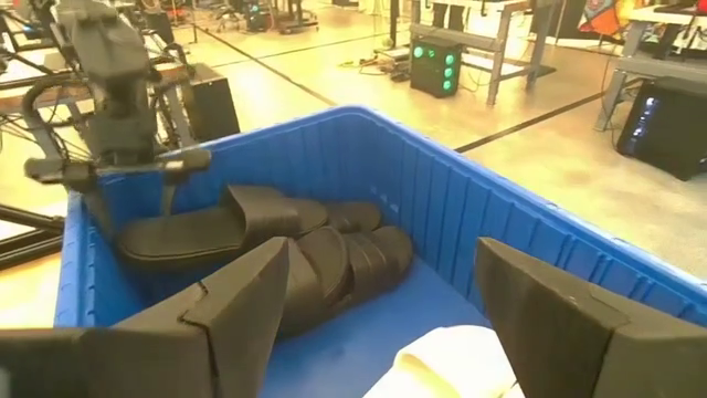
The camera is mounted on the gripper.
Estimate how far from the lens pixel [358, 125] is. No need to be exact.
60 centimeters.
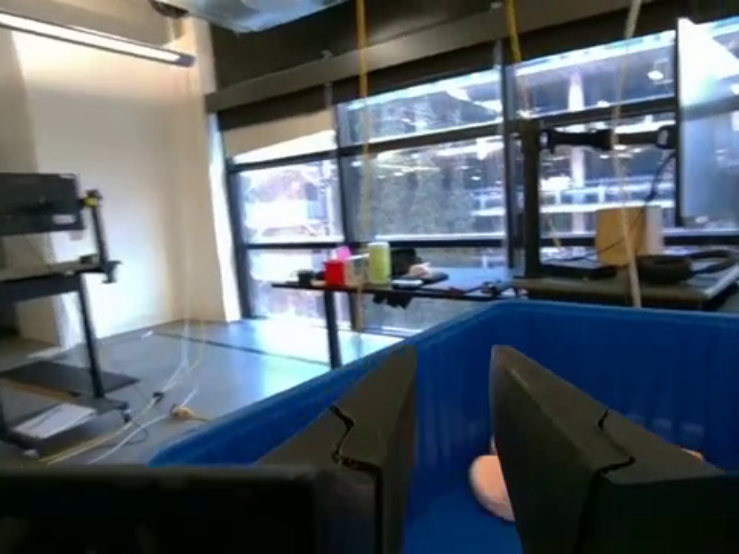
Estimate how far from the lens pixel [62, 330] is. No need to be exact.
462 centimeters.
